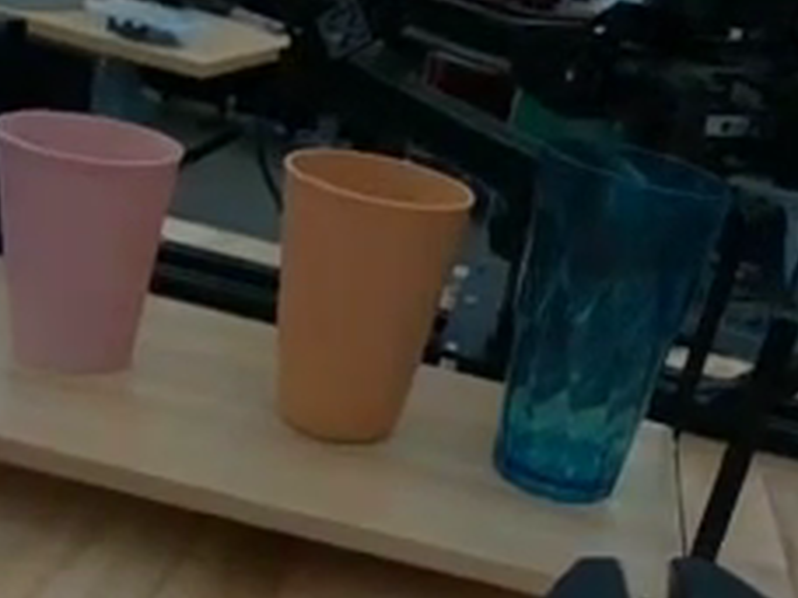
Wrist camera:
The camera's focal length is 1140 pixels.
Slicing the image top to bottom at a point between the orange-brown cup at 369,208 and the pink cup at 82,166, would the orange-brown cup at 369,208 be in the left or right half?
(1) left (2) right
2
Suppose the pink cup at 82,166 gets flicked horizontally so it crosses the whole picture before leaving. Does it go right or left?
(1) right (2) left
1
